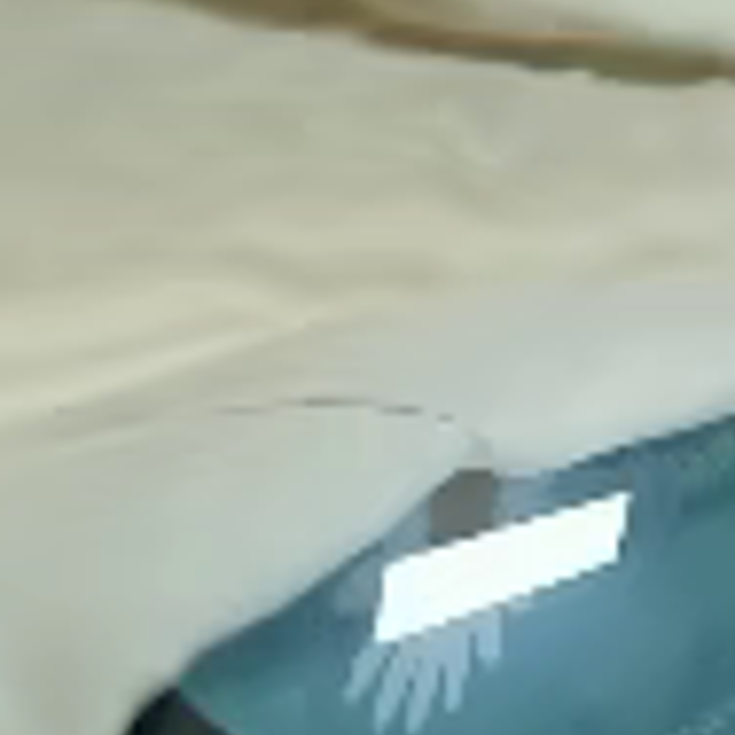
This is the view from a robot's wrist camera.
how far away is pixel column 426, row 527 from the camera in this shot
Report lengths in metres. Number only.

0.477

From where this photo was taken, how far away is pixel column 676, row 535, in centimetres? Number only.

63.3

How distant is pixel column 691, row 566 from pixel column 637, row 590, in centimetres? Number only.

4.4

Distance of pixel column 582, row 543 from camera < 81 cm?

yes

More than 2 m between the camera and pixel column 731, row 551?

no

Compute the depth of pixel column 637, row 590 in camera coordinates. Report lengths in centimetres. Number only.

61.4

